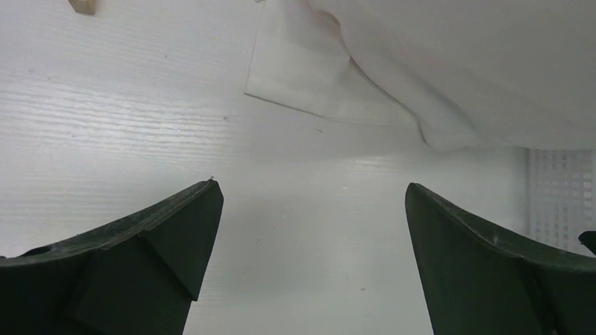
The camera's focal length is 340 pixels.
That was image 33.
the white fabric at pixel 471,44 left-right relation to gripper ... Right
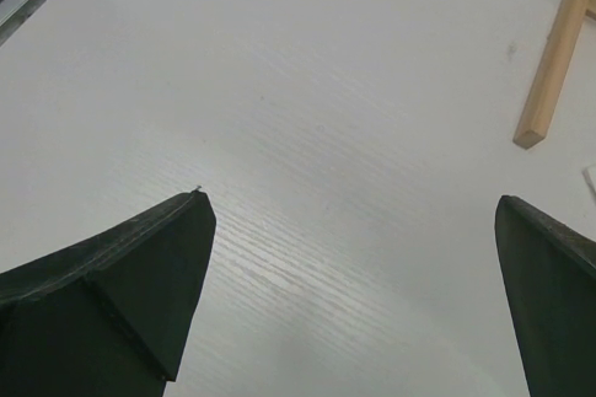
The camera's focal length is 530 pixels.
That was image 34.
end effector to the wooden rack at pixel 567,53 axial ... 8.0 in
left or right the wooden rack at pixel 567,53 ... Right
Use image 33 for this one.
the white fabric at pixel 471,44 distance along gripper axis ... 3.5 in
